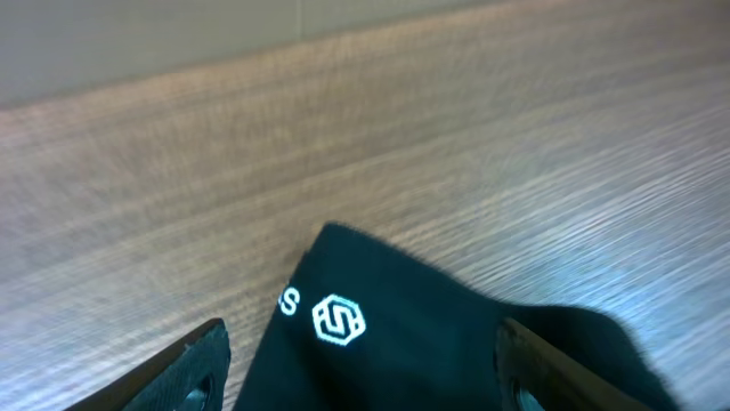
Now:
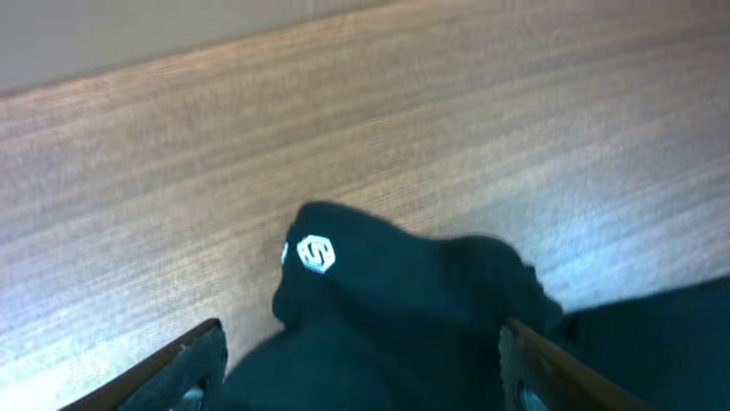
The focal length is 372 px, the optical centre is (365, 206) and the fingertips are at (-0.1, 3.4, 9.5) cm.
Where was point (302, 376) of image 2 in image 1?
out of view
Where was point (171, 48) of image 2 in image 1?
[122, 76]
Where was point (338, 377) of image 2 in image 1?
out of view
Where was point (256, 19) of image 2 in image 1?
[229, 38]
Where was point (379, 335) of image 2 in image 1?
out of view
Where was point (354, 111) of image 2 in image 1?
[353, 145]
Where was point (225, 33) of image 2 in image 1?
[190, 55]
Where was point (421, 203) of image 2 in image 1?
[450, 262]
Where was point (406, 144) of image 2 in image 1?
[423, 186]
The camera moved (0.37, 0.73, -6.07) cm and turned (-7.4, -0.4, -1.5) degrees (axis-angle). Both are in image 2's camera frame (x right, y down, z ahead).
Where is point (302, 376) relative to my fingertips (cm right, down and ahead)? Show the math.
Match in image 1: out of view, so can't triangulate
Estimated depth ≈ 17.8 cm
Right of the camera = (x − centre x) × depth / focal length = (302 − 365) × 17.8 / 372 = -3.0 cm
Down from the camera = (y − centre y) × depth / focal length = (376 − 206) × 17.8 / 372 = 8.1 cm
From the fingertips = (right, down, depth) − fingertips = (-3.0, 8.1, 17.8) − (-0.1, 3.4, 9.5) = (-2.9, 4.7, 8.3) cm
Would closing now pinch that exact spot? no
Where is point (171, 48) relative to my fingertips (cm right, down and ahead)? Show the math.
Match in image 1: (122, 76)
Lens distortion: small
Without the rotation = (122, 76) rotated by (7.4, 0.4, 1.5) degrees = (116, 13)
Shift in x = 116 − 171 = -55 px
Pixels from centre = 116 − 365 = -249 px
Depth = (focal length × move right − pixels from centre × move ahead) / shift = (372 × 0.37 − (-249) × (-6.07)) / (-55) = (137.64 − 1511.43) / (-55) = -1373.79 / (-55) = 25.0 cm
Right of the camera ≈ -13.3 cm
Down from the camera ≈ -10.7 cm
From the fingertips = (right, down, depth) − fingertips = (-13.3, -10.7, 25.0) − (-0.1, 3.4, 9.5) = (-13.2, -14.1, 15.5) cm
Would closing now pinch that exact spot? no
